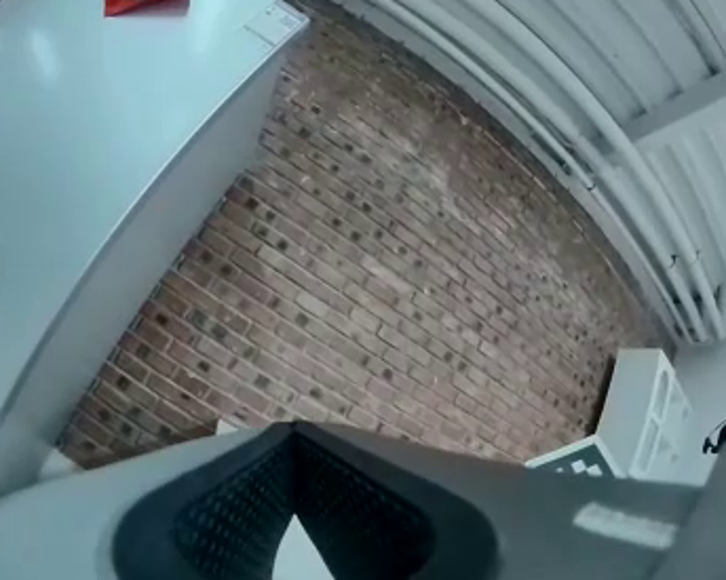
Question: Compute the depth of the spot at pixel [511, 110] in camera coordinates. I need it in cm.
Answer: approx. 152.3 cm

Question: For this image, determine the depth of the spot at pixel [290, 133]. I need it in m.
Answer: approx. 1.081 m

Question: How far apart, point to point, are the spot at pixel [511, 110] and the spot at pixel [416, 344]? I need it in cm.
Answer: approx. 131.3 cm

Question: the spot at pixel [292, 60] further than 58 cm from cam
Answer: yes

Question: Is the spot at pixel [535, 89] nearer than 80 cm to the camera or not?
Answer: no

